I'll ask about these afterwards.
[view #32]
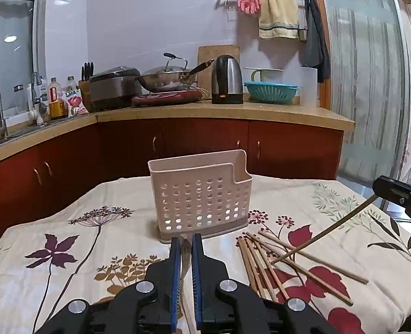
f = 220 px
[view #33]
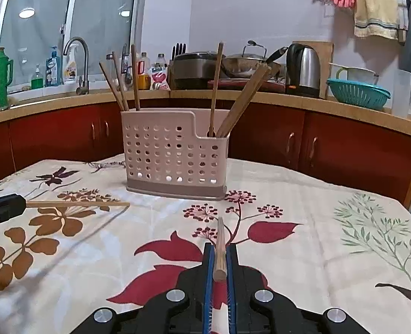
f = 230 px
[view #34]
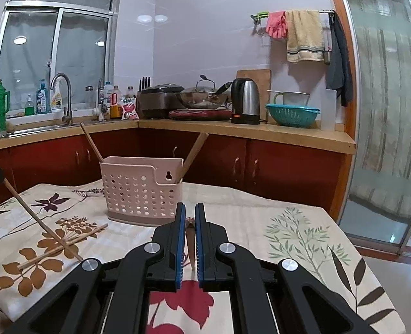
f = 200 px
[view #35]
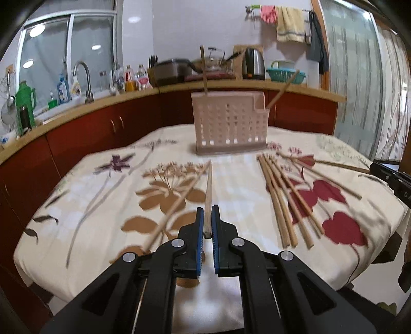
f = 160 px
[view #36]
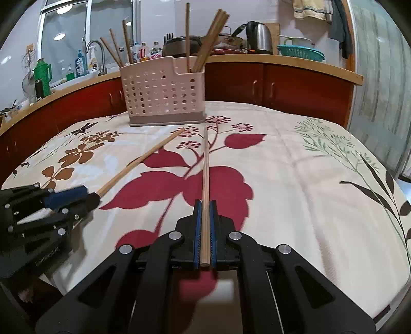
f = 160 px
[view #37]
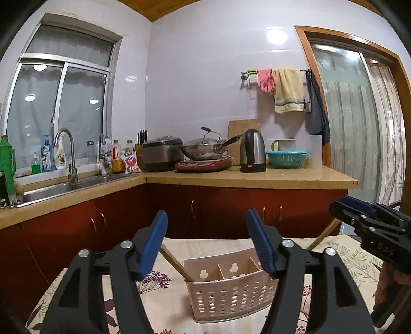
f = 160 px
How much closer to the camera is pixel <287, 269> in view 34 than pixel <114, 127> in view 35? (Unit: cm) 63.9
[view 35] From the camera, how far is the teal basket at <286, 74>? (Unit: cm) 77.7
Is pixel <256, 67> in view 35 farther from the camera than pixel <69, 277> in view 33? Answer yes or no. Yes.
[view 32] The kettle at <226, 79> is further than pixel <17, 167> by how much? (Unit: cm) 34.7
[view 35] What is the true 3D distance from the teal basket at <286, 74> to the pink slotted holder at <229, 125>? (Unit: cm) 82.7
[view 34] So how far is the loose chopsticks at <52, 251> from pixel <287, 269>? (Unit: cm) 42.2
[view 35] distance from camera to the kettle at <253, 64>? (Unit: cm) 74.4
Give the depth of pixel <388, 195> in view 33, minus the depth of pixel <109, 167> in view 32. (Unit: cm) -55.0
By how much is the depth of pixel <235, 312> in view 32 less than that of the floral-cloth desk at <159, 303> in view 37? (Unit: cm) 19.6
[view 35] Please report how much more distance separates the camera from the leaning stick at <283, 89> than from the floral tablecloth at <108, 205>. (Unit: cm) 5.4
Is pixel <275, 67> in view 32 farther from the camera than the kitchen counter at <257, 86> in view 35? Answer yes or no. Yes.
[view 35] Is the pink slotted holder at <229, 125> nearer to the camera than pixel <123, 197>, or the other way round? pixel <123, 197>
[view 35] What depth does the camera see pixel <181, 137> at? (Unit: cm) 54.1
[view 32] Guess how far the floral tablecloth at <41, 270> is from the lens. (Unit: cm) 28.5
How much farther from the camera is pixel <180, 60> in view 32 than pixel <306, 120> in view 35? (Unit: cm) 34.0
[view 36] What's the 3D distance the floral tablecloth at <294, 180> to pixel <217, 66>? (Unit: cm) 73.4
